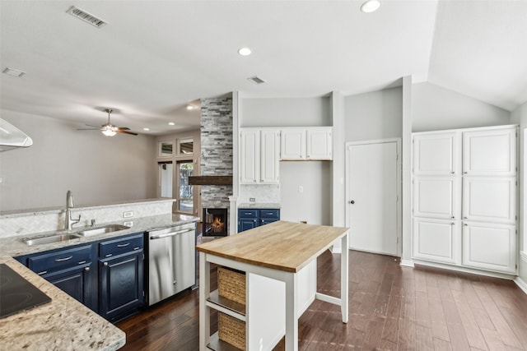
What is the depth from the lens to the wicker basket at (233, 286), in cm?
189.4
